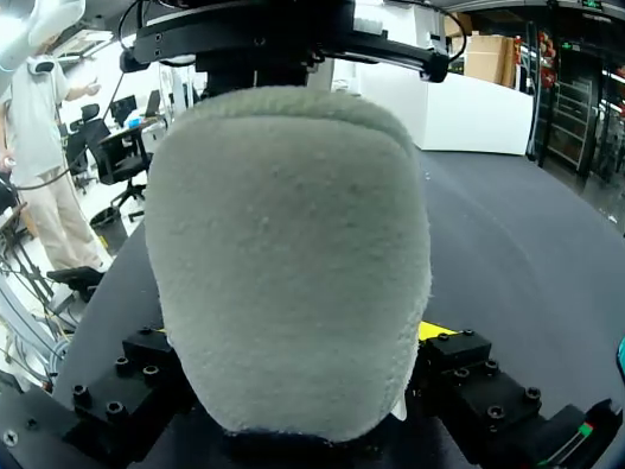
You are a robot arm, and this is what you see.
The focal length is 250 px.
[request] the spot at pixel [247, 76] or the spot at pixel [480, 330] nearer to camera
[reply] The spot at pixel [247, 76] is closer to the camera.
[request] What's the camera depth reading for the spot at pixel [338, 38]?
[reply] About 0.070 m from the camera.
[request] farther from camera: the spot at pixel [495, 209] than the spot at pixel [483, 330]?
[reply] Yes
[request] Distance of the spot at pixel [388, 46] from the lens?
[reply] Approximately 0.071 m.
[request] Along the viewing direction, how far away is the spot at pixel [506, 331]?
[reply] The depth is 0.112 m.
